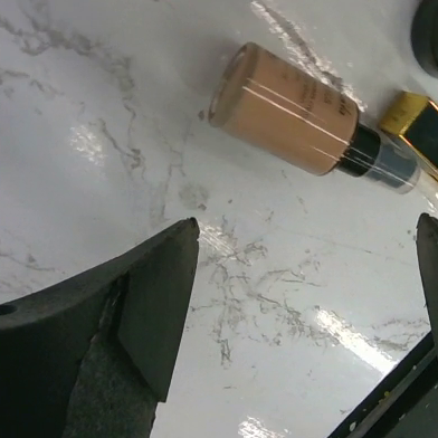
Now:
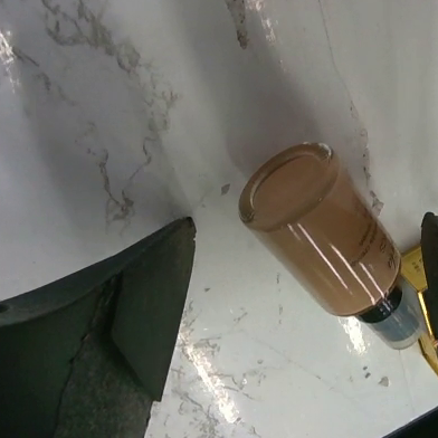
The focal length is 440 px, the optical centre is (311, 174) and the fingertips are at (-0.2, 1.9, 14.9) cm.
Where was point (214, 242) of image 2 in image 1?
[216, 161]
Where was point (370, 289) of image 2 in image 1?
[332, 139]
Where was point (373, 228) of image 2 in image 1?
[311, 87]
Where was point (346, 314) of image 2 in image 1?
[329, 170]
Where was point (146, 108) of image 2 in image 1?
[113, 76]
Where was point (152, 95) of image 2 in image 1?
[111, 65]
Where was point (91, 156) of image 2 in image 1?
[93, 127]
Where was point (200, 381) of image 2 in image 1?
[265, 281]
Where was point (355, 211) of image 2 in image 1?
[285, 79]
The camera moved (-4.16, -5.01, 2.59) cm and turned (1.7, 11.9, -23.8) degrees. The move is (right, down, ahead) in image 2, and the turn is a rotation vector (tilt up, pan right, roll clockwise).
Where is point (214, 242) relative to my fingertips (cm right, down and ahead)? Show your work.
In image 1: (216, 161)
Lens distortion: small
Corrected for the turn = (216, 161) rotated by (-1.7, -11.9, 23.8) degrees = (129, 114)
Shift in y = 114 - 242 = -128 px
Pixels from centre = 114 - 174 = -60 px
Depth = (focal length × move down - pixels from centre × move ahead) / shift = (440 × (-5.01) - (-60) × 2.59) / (-128) = (-2204.4 - (-155.4)) / (-128) = -2049 / (-128) = 16.0 cm
Right of the camera = (x - centre x) × depth / focal length = (214 - 311) × 16.0 / 440 = -3.5 cm
Down from the camera = (y - centre y) × depth / focal length = (242 - 174) × 16.0 / 440 = 2.5 cm
From the fingertips = (right, down, depth) - fingertips = (-3.5, 2.5, 16.0) - (-0.2, 1.9, 14.9) = (-3.3, 0.6, 1.1) cm
Would closing now pinch that exact spot? maybe
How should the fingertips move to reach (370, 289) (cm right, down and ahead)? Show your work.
In image 1: (332, 139)
Lens distortion: small
Corrected for the turn = (332, 139) rotated by (-1.7, -11.9, 23.8) degrees = (253, 144)
Shift in y = 144 - 289 = -145 px
Pixels from centre = 144 - 174 = -30 px
Depth = (focal length × move down - pixels from centre × move ahead) / shift = (440 × (-5.01) - (-30) × 2.59) / (-145) = (-2204.4 - (-77.7)) / (-145) = -2126.7 / (-145) = 14.7 cm
Right of the camera = (x - centre x) × depth / focal length = (370 - 311) × 14.7 / 440 = 2.0 cm
Down from the camera = (y - centre y) × depth / focal length = (289 - 174) × 14.7 / 440 = 3.8 cm
From the fingertips = (right, down, depth) - fingertips = (2.0, 3.8, 14.7) - (-0.2, 1.9, 14.9) = (2.2, 1.9, -0.2) cm
Would closing now pinch that exact spot? maybe
